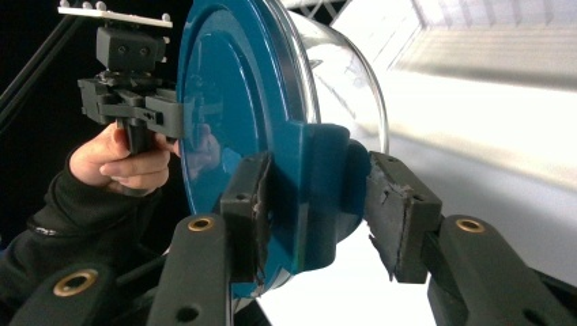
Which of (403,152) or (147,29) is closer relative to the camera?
(147,29)

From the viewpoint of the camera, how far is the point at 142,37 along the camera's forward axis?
25.7 cm

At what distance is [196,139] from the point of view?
0.216m

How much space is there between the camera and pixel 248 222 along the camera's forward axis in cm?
7.4

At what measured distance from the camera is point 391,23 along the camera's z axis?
0.448 m

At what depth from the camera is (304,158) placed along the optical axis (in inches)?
4.47

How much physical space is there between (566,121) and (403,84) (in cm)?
16.5

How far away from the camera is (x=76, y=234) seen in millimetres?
324

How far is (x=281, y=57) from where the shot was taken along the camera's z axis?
0.412 ft

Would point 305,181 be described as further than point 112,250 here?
No

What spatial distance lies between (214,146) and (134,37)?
142mm

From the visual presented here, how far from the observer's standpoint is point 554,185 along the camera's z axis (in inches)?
8.66

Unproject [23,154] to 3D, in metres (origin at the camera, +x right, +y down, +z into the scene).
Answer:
(-0.820, -0.026, 0.912)

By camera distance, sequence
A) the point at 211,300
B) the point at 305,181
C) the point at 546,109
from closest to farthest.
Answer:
1. the point at 211,300
2. the point at 305,181
3. the point at 546,109

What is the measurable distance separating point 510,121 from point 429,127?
2.76 inches

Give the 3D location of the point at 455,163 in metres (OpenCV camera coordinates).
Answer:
(0.161, 0.001, 0.284)

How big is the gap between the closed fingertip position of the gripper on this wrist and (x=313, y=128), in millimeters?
20

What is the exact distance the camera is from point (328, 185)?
4.70 inches

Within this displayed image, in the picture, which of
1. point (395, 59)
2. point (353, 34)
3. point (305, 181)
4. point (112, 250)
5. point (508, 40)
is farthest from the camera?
point (353, 34)

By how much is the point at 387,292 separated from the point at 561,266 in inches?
4.92

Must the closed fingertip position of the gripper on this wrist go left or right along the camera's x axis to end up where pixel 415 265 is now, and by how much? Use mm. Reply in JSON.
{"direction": "right", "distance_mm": 24}

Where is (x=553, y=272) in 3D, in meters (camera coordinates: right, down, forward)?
(0.182, 0.076, 0.202)

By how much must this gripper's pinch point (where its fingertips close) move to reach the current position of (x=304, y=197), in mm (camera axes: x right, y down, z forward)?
(-2, 7, 4)

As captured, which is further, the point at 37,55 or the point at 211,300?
the point at 37,55

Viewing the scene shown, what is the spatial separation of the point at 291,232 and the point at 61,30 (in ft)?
3.567

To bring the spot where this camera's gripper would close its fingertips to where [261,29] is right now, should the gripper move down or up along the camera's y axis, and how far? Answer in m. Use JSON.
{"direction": "up", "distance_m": 0.065}

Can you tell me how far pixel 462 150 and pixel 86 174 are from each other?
0.362 meters
